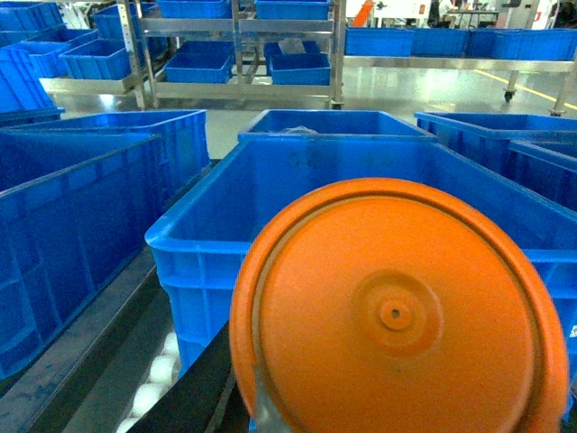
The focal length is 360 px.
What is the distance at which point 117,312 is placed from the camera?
395 mm

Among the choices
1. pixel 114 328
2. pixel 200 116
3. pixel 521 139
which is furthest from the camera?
pixel 200 116

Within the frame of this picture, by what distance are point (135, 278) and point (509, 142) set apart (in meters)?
0.64

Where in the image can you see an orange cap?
(398, 311)

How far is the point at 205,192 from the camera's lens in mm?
338

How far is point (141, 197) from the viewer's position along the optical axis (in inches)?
22.99

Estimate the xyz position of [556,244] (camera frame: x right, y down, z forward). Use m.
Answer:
(0.206, 0.016, 0.282)

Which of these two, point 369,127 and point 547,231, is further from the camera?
point 369,127

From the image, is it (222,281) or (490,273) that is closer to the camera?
(490,273)

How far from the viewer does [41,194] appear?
35.5 centimetres

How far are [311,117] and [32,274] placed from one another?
0.84 metres

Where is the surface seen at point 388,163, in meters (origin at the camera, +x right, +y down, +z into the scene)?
(0.161, -0.105, 0.620)

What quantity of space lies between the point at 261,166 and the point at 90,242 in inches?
11.46

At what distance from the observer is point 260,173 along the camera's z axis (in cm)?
62.6

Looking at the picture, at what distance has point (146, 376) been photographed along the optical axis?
0.36 meters

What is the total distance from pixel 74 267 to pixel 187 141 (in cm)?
55.2

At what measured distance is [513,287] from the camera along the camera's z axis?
67 millimetres

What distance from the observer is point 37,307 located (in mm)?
353
